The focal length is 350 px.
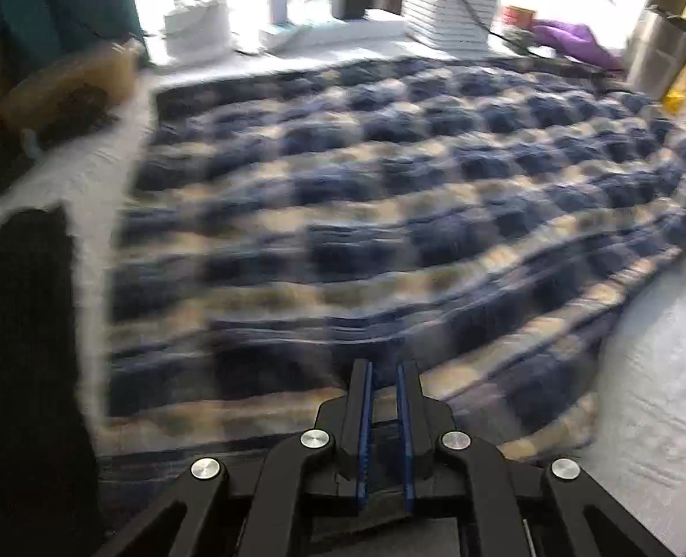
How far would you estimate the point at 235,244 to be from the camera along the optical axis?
0.15 meters

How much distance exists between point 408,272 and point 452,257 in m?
0.02

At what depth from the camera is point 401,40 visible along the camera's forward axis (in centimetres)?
36.6

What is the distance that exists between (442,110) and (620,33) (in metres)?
0.45

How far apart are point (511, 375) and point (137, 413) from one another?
0.14 m

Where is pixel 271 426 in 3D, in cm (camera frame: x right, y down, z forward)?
(-2.5, 4.9, 10.9)

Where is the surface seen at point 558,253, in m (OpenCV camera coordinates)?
(0.103, -0.012, 0.147)

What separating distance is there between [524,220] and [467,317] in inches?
2.81

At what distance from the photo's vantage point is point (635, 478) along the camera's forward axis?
0.307 ft

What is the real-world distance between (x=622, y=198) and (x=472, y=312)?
0.15m

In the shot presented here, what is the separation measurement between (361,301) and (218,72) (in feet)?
1.01

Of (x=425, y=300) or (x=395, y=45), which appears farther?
(x=395, y=45)

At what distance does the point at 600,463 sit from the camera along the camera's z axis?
3.98 inches

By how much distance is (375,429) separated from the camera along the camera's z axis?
109mm

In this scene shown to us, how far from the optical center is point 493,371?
11.5 centimetres

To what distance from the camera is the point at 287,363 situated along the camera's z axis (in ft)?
0.40

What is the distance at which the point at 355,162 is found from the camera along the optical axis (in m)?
0.18

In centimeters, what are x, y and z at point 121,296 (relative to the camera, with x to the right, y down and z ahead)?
(-10.2, 0.8, 13.9)

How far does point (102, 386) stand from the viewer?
0.12m

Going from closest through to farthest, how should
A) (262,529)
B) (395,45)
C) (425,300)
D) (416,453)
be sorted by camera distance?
(262,529) → (416,453) → (425,300) → (395,45)

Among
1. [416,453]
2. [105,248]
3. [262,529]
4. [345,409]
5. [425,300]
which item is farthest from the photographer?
[105,248]

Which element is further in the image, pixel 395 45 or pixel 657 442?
pixel 395 45
